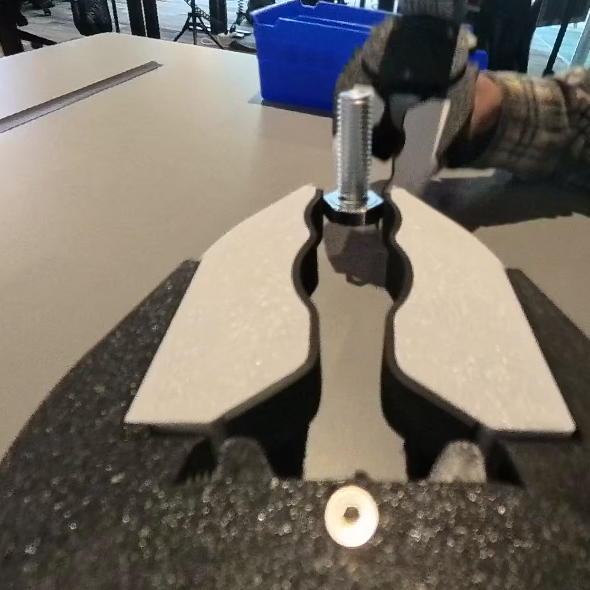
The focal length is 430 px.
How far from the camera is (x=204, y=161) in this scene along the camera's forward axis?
1.315 feet

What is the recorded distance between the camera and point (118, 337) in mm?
83

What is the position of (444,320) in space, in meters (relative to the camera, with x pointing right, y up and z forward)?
(0.029, -0.005, 0.079)

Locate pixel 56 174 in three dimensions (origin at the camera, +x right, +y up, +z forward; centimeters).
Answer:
(-19.2, 10.2, 36.8)

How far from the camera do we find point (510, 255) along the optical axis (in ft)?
1.01

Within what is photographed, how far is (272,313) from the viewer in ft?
0.28

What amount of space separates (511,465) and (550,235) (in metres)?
0.34

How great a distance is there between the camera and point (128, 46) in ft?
2.25

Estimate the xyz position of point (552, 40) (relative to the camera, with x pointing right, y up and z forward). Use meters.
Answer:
(2.963, 2.916, 4.142)

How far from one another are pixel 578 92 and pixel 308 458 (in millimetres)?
356

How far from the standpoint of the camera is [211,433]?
0.07 metres

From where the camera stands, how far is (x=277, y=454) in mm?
200

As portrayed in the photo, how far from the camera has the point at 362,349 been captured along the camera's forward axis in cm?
24.3

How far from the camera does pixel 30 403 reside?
219 millimetres
